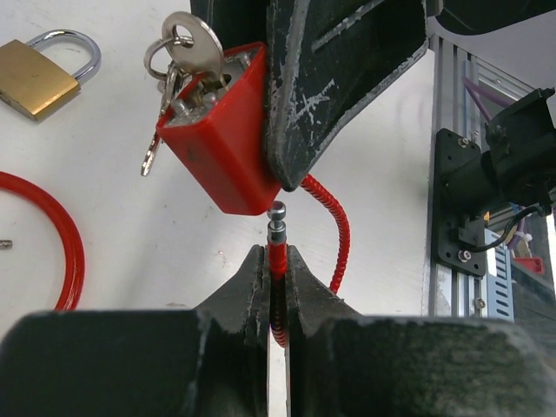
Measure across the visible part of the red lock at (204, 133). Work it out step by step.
Actual size ≈ 2.3 cm
Endpoints: (162, 138), (262, 128)
Size in pixels = √((262 - 162)² + (138 - 128)²) = 100 px
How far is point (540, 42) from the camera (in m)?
0.54
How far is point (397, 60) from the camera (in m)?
0.11
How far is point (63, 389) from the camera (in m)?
0.03
